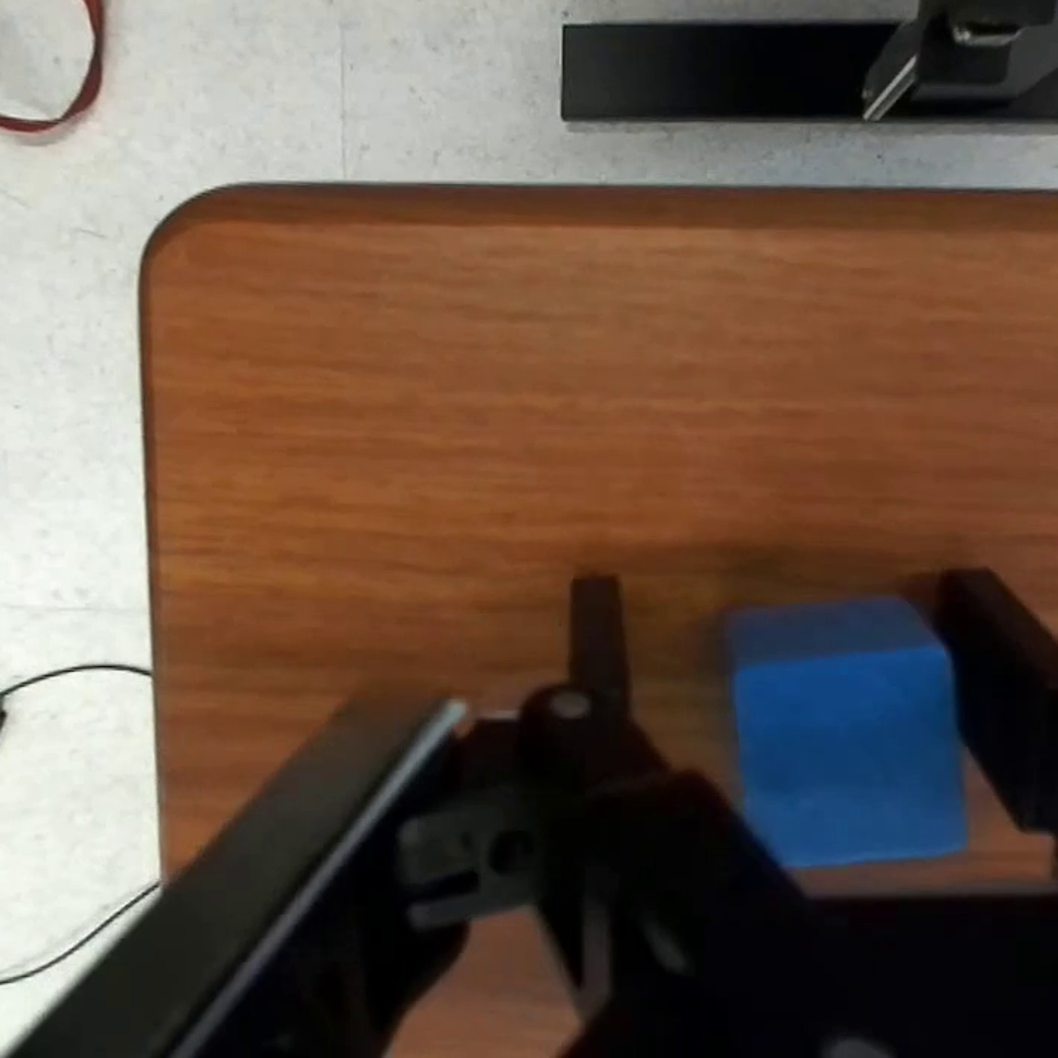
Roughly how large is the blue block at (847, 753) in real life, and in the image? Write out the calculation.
True size ≈ 3.8 cm
Edges: (834, 604), (858, 861)
Apparent size = √((858 − 834)² + (861 − 604)²) = 258 px
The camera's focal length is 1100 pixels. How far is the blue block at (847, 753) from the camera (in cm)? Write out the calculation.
Distance = focal length × true size / apparent size = 1100 × 3.8 / 258 = 16.2 cm
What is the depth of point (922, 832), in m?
0.156
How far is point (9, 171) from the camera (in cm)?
94.1
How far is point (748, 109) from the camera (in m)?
0.861
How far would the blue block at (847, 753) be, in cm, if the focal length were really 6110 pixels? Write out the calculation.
Distance = focal length × true size / apparent size = 6110 × 3.8 / 258 = 90.0 cm
